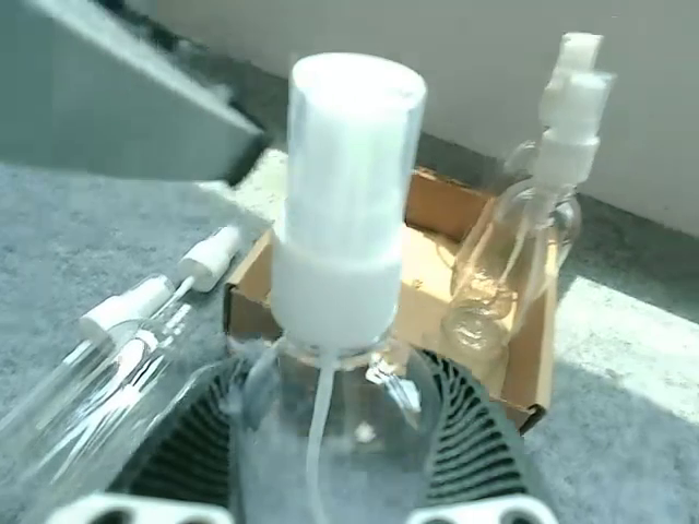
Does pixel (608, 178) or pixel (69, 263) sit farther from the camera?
pixel (608, 178)

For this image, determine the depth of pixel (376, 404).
10.0 centimetres

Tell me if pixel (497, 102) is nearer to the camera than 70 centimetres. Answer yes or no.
yes

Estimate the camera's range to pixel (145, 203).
31.6 centimetres

